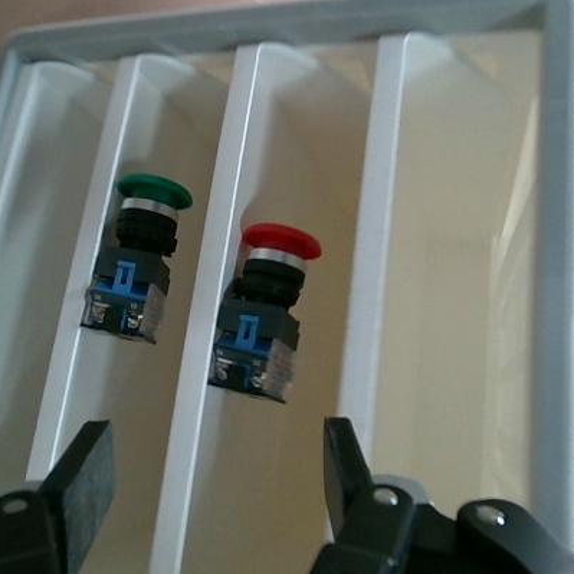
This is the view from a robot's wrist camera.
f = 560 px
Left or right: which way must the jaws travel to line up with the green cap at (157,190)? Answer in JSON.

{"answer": "left"}

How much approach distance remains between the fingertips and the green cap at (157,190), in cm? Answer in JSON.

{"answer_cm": 11.1}

